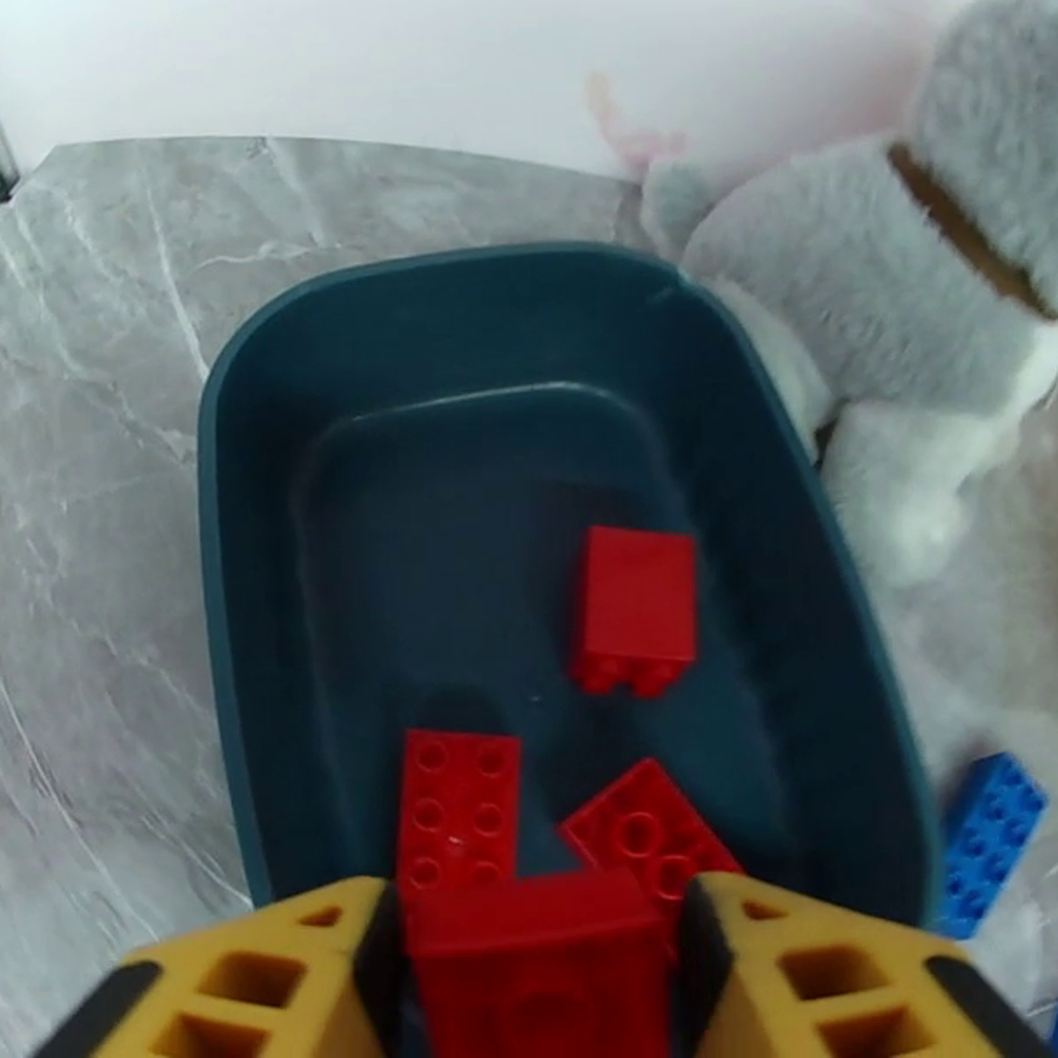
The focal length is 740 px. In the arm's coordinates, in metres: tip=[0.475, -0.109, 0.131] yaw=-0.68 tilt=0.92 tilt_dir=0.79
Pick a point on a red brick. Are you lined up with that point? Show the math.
Red brick: at (531, 959)
Where the gripper would land if it went straight down: (563, 904)
Error right in the picture ≈ -0.006 m
Error up in the picture ≈ -0.007 m
Picture right, in the arm's axes = (cos(yaw), sin(yaw)) = (cos(-0.68), sin(-0.68)) = (0.778, -0.629)
Picture up, in the arm's axes = (-sin(yaw), cos(yaw)) = (0.629, 0.778)
Move = error right × picture right + error up × picture up = -0.006 × (0.778, -0.629) + (-0.007) × (0.629, 0.778) = (-0.009, -0.002) m
Target = tip + move = (0.475, -0.109) + (-0.009, -0.002) = (0.466, -0.111) m
Length of the move = √((-0.009)² + (-0.002)²) = 0.009 m
Lined up (within 0.02 m)? 0.009 < 0.02, so yes
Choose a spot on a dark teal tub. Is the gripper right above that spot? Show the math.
Dark teal tub: at (246, 575)
Where the gripper would land if it went straight down: (563, 904)
Error right in the picture ≈ -0.072 m
Error up in the picture ≈ 0.076 m
Picture right, in the arm's axes = (cos(yaw), sin(yaw)) = (cos(-0.68), sin(-0.68)) = (0.778, -0.629)
Picture up, in the arm's axes = (-sin(yaw), cos(yaw)) = (0.629, 0.778)
Move = error right × picture right + error up × picture up = -0.072 × (0.778, -0.629) + 0.076 × (0.629, 0.778) = (-0.008, 0.104) m
Target = tip + move = (0.475, -0.109) + (-0.008, 0.104) = (0.467, -0.005) m
Length of the move = √((-0.008)² + 0.104²) = 0.104 m
Lined up (within 0.02 m)? 0.104 ≥ 0.02, so no
